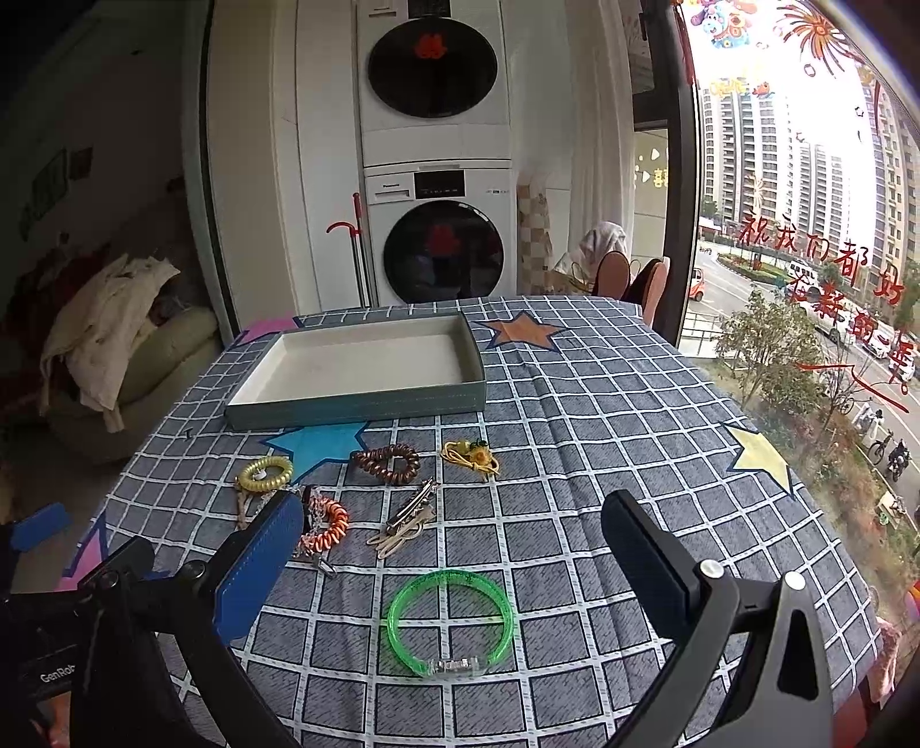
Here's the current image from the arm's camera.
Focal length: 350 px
0.02 m of clearance, enough for the brown coil?
no
Which one is less deep in the scene, the brown coil or the desk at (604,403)?
the brown coil
What's the distance to the tray from the camera position? Report lengths in meters.
approximately 0.350 m
